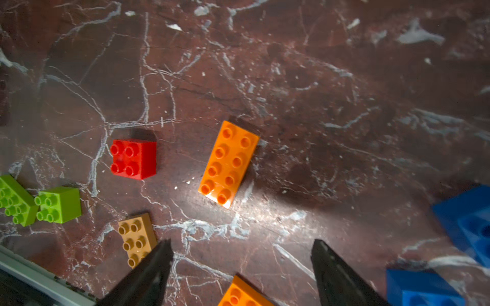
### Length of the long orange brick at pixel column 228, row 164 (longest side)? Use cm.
about 6.2 cm

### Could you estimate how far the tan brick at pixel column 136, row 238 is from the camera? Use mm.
about 175 mm

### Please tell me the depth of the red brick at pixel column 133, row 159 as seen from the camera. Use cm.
about 15.5 cm

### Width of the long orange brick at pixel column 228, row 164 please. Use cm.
about 3.3 cm

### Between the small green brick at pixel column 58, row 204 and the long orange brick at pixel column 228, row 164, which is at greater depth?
the small green brick

